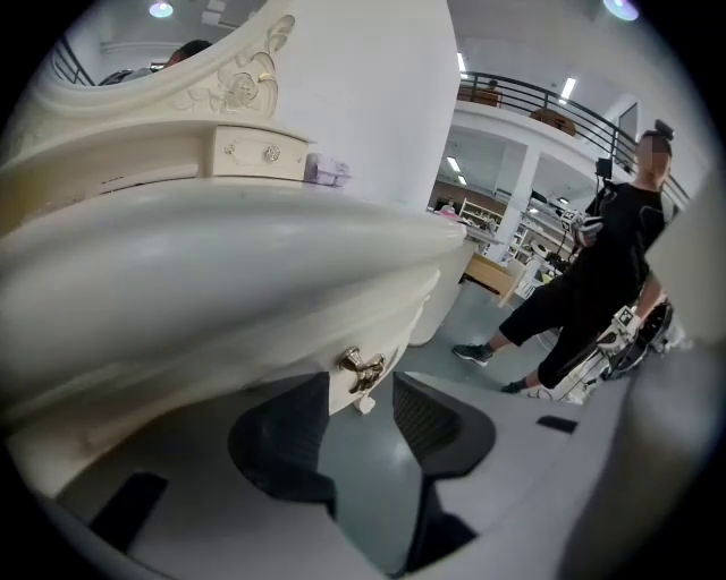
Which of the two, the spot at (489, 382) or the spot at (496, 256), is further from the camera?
spot at (496, 256)

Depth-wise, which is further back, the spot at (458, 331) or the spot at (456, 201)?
spot at (456, 201)

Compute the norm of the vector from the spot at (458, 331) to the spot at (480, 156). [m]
4.84

